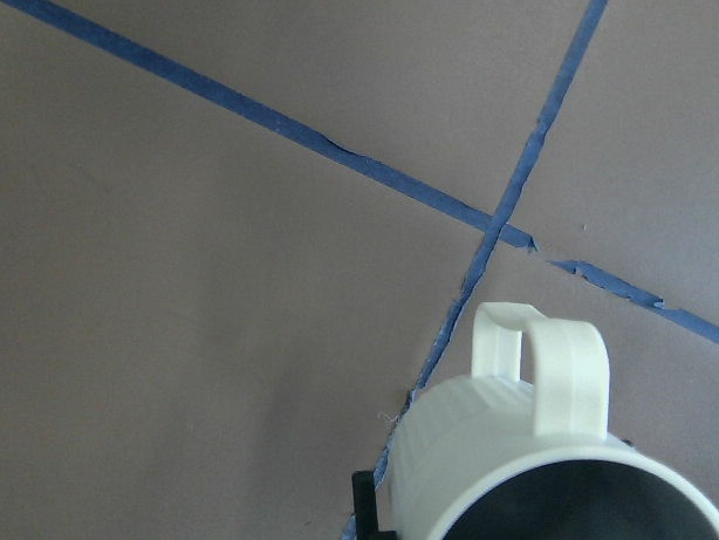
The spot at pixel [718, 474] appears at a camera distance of 37.2 centimeters.
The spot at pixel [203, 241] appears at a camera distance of 28.7 centimeters.
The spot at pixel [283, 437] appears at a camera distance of 31.2 centimeters.
